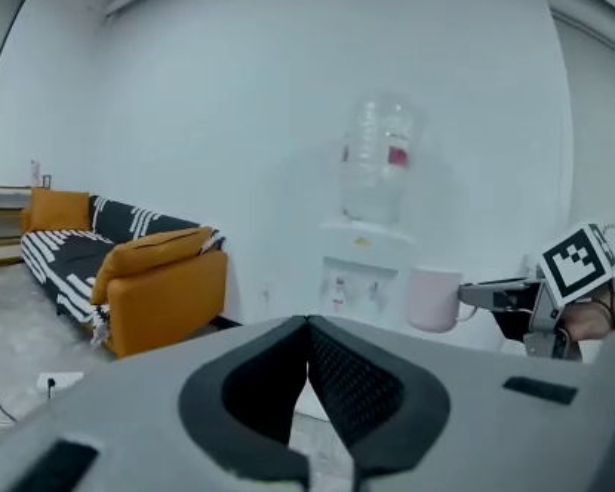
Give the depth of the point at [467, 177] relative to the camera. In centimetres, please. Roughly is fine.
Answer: 88
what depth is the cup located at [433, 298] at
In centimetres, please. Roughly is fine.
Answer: 31
